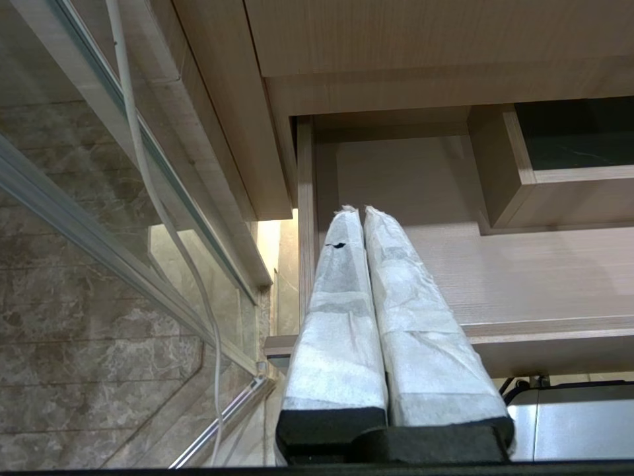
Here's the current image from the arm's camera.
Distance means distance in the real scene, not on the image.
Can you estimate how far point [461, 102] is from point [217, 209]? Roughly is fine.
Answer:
around 30 cm
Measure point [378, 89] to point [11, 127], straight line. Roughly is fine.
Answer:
around 32 cm
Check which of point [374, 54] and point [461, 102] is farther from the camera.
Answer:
point [461, 102]
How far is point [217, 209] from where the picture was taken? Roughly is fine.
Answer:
around 52 cm
